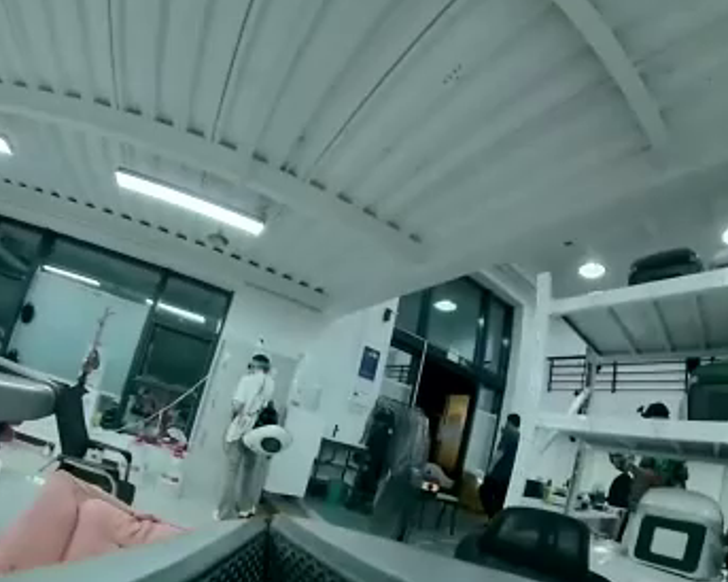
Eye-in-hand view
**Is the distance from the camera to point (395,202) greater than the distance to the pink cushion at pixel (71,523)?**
Yes.

